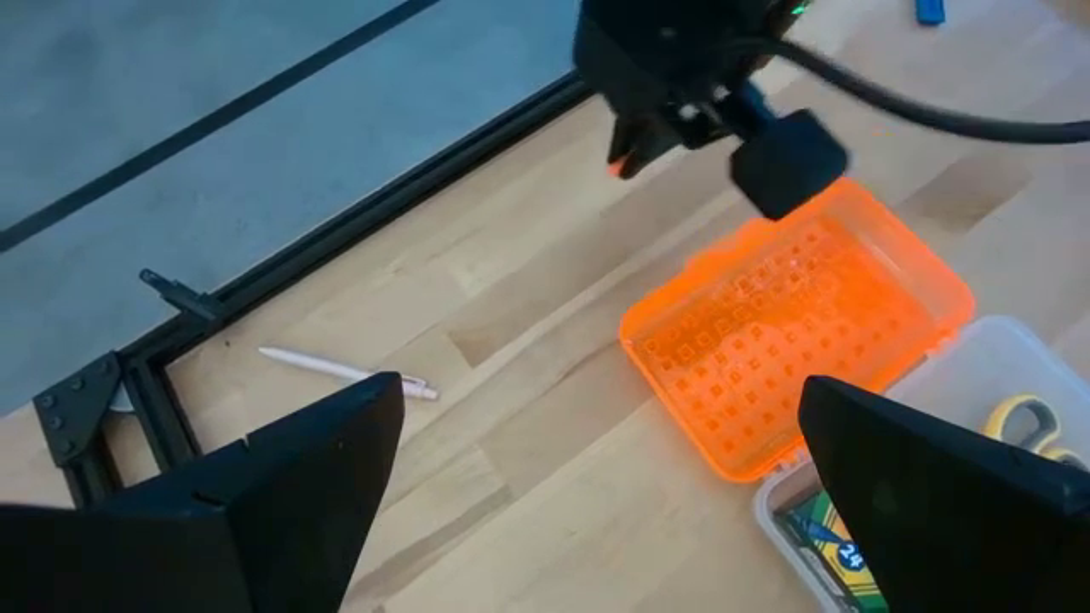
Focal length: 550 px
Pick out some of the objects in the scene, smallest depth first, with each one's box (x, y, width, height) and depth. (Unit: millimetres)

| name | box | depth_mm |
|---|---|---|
| yellow handled scissors | [983, 395, 107, 75] | 349 |
| clear plastic box | [754, 317, 336, 294] | 363 |
| black metal frame | [34, 73, 555, 434] | 383 |
| white pen | [257, 347, 181, 53] | 396 |

